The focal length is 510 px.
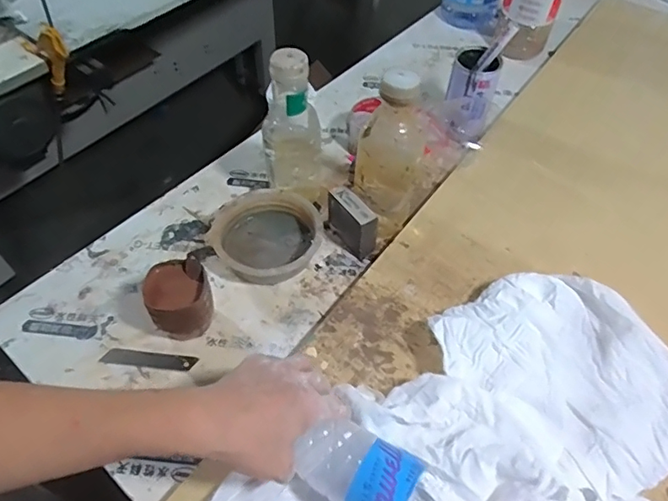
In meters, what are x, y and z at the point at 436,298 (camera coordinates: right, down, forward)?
(0.117, 0.055, 0.587)

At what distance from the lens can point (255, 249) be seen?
0.646m

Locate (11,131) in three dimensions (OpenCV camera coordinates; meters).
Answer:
(-0.611, -0.226, 0.975)

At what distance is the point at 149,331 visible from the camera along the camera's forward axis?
0.570 meters

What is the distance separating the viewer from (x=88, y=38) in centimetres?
85.9

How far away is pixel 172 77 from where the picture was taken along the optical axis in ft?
5.196

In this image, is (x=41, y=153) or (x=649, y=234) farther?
(x=41, y=153)

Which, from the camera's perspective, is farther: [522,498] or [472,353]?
[472,353]

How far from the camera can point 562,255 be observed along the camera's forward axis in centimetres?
63.3

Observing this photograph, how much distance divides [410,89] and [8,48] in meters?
0.734

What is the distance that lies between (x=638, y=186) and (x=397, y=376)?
0.459 meters

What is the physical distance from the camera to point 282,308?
59.5cm

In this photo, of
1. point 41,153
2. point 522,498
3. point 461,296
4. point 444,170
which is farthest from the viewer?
point 41,153

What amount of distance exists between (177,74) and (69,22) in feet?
2.354

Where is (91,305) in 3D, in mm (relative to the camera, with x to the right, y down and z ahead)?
(-281, 64, 596)

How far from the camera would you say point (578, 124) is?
783mm

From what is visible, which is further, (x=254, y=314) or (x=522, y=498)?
(x=254, y=314)

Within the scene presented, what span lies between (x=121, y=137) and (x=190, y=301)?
1.604 m

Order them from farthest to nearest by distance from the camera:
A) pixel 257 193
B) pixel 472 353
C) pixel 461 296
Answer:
pixel 257 193 → pixel 461 296 → pixel 472 353

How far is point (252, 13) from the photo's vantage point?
1661mm

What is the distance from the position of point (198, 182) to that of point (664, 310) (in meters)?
0.601

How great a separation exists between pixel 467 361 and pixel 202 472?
0.891 feet

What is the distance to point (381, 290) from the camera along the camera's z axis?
58.9 centimetres
